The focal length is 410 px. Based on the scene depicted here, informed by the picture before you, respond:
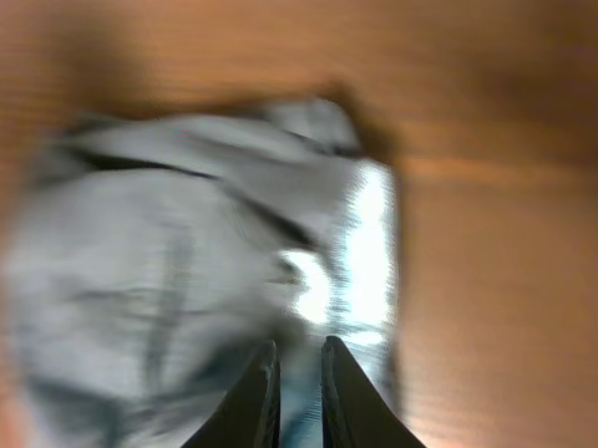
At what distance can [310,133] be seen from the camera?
298 millimetres

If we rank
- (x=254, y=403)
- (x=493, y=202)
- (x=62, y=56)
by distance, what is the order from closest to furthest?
(x=254, y=403), (x=493, y=202), (x=62, y=56)

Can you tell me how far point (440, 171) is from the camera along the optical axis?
0.278m

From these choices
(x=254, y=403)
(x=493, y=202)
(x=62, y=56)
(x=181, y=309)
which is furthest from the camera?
(x=62, y=56)

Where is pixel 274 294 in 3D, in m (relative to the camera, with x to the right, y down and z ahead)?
(-0.017, 0.049, 0.282)

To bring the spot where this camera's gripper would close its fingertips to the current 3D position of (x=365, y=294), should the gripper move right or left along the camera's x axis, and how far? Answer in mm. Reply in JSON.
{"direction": "right", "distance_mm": 46}

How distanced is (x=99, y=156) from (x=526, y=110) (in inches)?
12.39

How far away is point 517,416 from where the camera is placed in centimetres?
25.9

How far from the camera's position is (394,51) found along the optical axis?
28.8cm

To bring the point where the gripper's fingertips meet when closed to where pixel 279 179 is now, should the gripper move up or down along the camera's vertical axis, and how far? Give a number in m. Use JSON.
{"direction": "up", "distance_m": 0.066}

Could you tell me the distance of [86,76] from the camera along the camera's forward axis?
34.8 centimetres

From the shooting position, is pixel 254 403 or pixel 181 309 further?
pixel 181 309

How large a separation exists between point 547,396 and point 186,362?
0.241 metres

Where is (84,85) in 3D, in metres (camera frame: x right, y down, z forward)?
(-0.187, -0.121, 0.347)

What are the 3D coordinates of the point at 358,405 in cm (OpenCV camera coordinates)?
(0.9, 2.8, 6.3)

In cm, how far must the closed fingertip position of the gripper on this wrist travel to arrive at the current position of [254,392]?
2.9

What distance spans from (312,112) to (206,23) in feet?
0.389

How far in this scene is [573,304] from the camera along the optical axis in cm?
25.5

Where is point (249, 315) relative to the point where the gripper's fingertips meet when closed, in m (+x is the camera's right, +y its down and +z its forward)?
(-0.034, 0.030, 0.189)

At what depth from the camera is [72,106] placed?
1.145 ft

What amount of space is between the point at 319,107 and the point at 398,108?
0.185ft

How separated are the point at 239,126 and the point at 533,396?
0.273 m

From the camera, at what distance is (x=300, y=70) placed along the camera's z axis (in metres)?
0.303

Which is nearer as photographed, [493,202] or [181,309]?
[493,202]

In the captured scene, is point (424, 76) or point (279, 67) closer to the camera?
point (424, 76)

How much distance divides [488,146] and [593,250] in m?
0.092

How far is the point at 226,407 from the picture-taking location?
0.064 m
